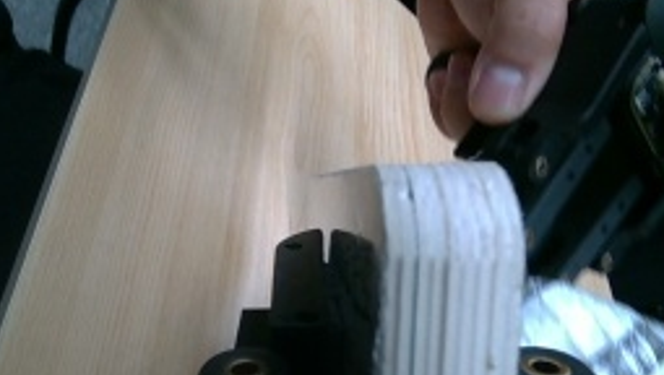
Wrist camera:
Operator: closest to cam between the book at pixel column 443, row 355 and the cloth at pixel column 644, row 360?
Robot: the book
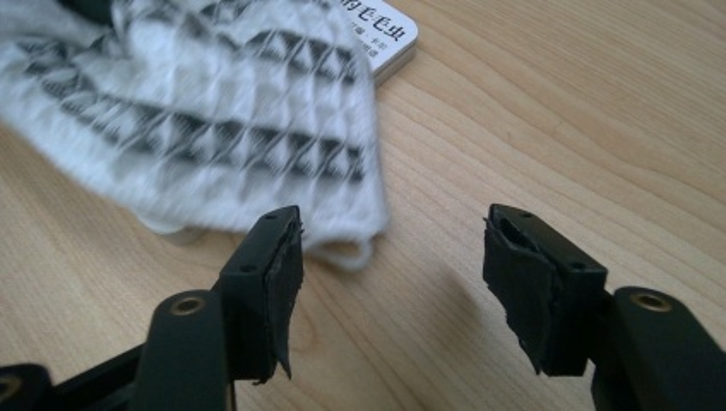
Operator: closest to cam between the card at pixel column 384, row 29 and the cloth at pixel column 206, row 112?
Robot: the cloth
